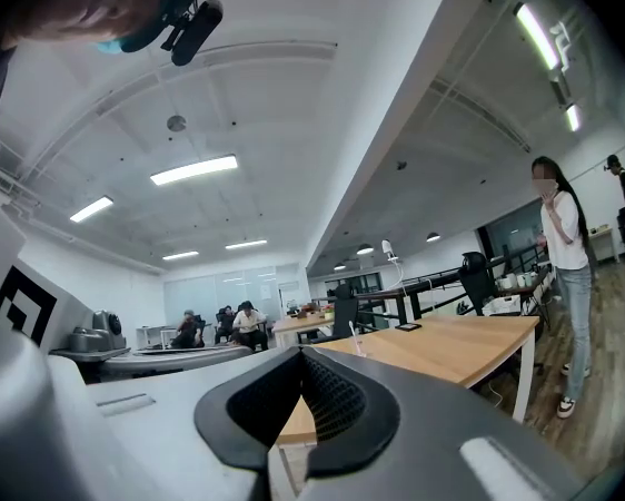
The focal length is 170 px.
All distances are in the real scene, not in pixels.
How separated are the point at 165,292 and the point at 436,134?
333.39 inches

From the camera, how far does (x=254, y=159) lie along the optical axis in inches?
106.82

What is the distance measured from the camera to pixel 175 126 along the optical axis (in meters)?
1.096

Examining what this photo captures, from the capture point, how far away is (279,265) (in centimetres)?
549.5

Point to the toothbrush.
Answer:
[355, 339]

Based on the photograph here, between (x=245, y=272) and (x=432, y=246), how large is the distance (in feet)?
21.711

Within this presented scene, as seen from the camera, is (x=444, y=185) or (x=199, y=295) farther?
(x=199, y=295)

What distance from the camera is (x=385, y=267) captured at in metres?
6.472

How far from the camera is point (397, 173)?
11.372 ft

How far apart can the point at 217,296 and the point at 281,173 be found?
4222 millimetres

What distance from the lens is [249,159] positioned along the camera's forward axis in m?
2.695

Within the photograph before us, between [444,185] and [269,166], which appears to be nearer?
[269,166]

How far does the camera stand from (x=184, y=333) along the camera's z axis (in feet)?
7.344

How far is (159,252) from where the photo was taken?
433.2 cm

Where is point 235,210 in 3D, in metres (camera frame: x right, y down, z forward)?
(-1.987, -1.042, 4.051)

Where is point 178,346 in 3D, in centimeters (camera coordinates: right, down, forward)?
(-220.6, 157.2, 204.0)

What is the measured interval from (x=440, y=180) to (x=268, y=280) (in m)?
5.884

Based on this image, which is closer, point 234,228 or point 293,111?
point 293,111
